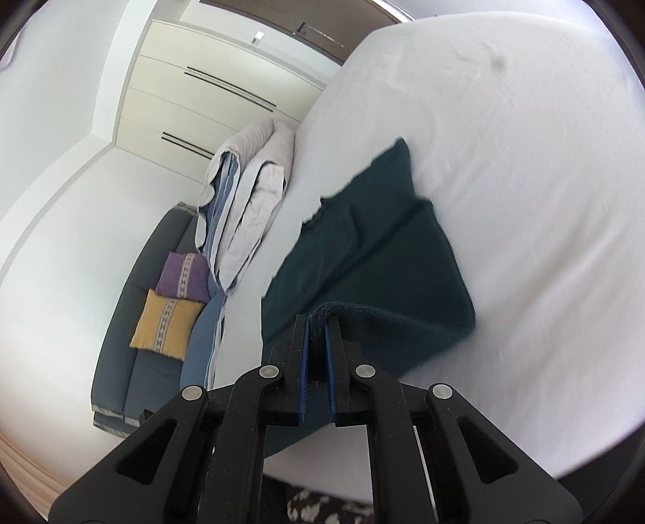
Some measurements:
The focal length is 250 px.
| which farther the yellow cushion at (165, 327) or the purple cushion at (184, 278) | The purple cushion |
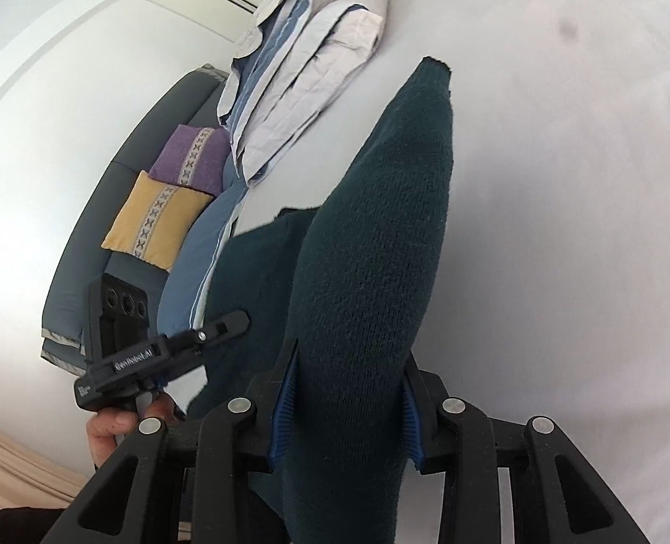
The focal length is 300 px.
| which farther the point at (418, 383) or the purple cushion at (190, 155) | The purple cushion at (190, 155) |
